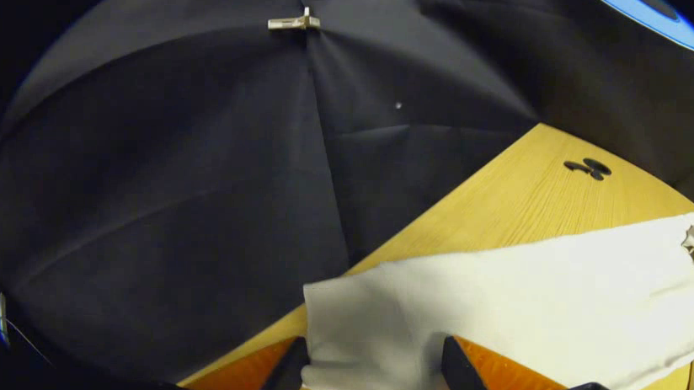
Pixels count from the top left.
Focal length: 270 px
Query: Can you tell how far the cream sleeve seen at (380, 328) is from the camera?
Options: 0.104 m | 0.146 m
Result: 0.146 m
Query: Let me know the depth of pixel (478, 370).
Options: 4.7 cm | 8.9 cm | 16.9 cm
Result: 8.9 cm
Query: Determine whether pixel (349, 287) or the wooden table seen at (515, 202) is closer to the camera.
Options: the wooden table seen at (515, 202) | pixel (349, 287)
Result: pixel (349, 287)
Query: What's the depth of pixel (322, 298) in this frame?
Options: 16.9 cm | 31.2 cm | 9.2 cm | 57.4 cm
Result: 16.9 cm
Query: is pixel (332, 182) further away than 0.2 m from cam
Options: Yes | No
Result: Yes
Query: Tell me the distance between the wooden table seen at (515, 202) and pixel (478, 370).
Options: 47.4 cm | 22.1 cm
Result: 22.1 cm
